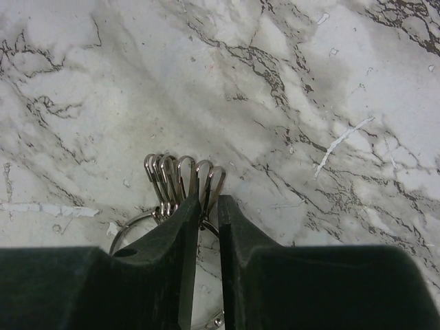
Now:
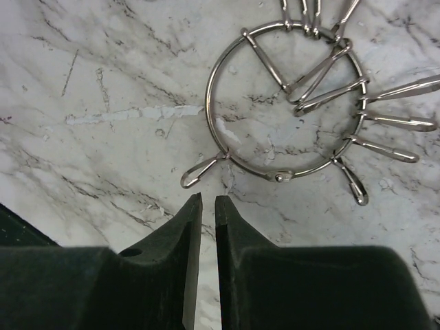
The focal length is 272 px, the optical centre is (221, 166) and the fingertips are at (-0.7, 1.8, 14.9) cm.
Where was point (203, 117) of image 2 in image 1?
[98, 219]
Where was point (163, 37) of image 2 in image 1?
[70, 147]
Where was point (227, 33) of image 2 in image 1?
[124, 153]
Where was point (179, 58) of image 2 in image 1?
[81, 166]
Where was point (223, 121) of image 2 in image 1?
[116, 225]
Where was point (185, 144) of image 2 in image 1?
[80, 242]
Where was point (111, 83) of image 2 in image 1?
[17, 177]
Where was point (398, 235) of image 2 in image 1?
out of view
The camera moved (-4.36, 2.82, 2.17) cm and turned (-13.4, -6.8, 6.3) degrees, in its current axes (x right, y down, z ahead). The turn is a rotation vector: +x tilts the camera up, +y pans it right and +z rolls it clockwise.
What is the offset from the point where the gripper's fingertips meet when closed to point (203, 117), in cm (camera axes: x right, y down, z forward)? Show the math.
In image 1: (98, 219)
Lens distortion: small
Without the rotation = (98, 219) rotated by (13.4, 6.8, -6.3) degrees = (140, 164)
Parallax in x = 140 − 203 = -63 px
Pixels from centre = 140 − 221 = -81 px
Depth = (focal length × move right − pixels from centre × move ahead) ÷ parallax = (272 × (-4.36) − (-81) × 2.17) ÷ (-63) = (-1185.92 − (-175.77)) ÷ (-63) = -1010.15 ÷ (-63) = 16.0 cm
Right of the camera = (x − centre x) × depth ÷ focal length = (203 − 221) × 16.0 ÷ 272 = -1.1 cm
Down from the camera = (y − centre y) × depth ÷ focal length = (117 − 166) × 16.0 ÷ 272 = -2.9 cm
Offset = (right, down, depth) − fingertips = (-1.1, -2.9, 16.0) − (-0.7, 1.8, 14.9) = (-0.4, -4.7, 1.1) cm
Between the fingers? no
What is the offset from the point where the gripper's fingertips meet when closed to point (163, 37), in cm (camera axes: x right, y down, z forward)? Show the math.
In image 1: (70, 147)
Lens distortion: small
Without the rotation = (70, 147) rotated by (13.4, 6.8, -6.3) degrees = (101, 99)
Parallax in x = 101 − 163 = -62 px
Pixels from centre = 101 − 221 = -120 px
Depth = (focal length × move right − pixels from centre × move ahead) ÷ parallax = (272 × (-4.36) − (-120) × 2.17) ÷ (-62) = (-1185.92 − (-260.4)) ÷ (-62) = -925.52 ÷ (-62) = 14.9 cm
Right of the camera = (x − centre x) × depth ÷ focal length = (163 − 221) × 14.9 ÷ 272 = -3.2 cm
Down from the camera = (y − centre y) × depth ÷ focal length = (37 − 166) × 14.9 ÷ 272 = -7.1 cm
Offset = (right, down, depth) − fingertips = (-3.2, -7.1, 14.9) − (-0.7, 1.8, 14.9) = (-2.5, -8.9, 0.0) cm
Between the fingers? no
